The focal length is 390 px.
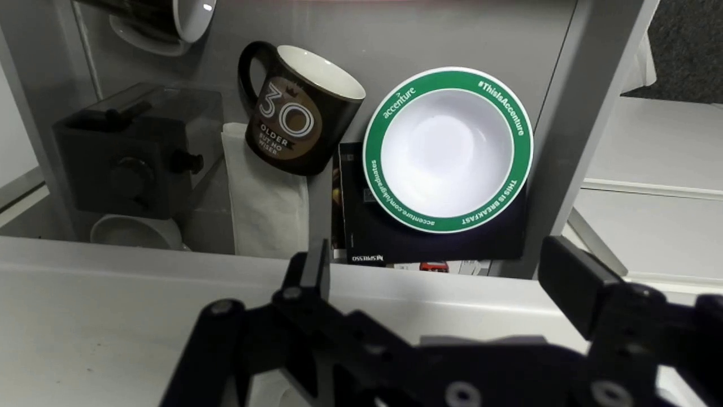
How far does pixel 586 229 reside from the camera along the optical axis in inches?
16.37

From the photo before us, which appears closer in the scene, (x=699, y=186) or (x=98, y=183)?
(x=98, y=183)

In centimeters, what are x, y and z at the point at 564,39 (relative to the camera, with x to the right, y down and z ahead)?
(20.4, -16.0, 37.8)

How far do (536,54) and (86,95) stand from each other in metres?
0.474

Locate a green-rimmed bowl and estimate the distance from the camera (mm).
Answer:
(448, 150), 419 mm

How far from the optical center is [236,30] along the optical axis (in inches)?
15.15

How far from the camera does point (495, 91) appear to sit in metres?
0.363

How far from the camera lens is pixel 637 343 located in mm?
85

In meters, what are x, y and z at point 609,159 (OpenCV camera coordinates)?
(0.377, -0.064, 0.576)

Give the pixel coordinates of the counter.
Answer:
(96,328)

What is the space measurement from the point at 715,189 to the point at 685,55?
2.340 ft

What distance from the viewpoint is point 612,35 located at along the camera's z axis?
1.090 ft

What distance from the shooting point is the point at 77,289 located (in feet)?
0.977

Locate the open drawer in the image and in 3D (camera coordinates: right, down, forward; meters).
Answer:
[446, 34], at (0.089, -0.165, 0.380)

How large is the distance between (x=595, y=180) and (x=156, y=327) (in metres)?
0.531

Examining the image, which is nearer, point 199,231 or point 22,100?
point 22,100

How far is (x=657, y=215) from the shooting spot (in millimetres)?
448

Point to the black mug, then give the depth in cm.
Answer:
(300, 116), 33.5 cm

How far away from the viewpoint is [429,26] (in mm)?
377

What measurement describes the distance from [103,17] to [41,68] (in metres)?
0.076

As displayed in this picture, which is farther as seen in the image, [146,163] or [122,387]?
[122,387]
